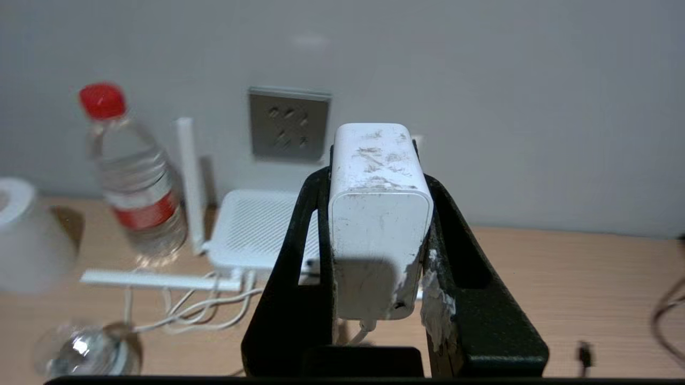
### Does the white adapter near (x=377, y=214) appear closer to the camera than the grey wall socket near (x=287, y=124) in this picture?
Yes

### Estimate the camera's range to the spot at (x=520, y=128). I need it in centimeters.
Close to 46.3 centimeters.

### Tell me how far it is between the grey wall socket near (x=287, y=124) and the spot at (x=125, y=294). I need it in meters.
approx 0.276 meters

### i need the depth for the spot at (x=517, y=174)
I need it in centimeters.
52.3 centimeters or so.

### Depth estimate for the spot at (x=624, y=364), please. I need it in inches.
Somewhere near 16.0 inches.

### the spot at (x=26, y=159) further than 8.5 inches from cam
Yes

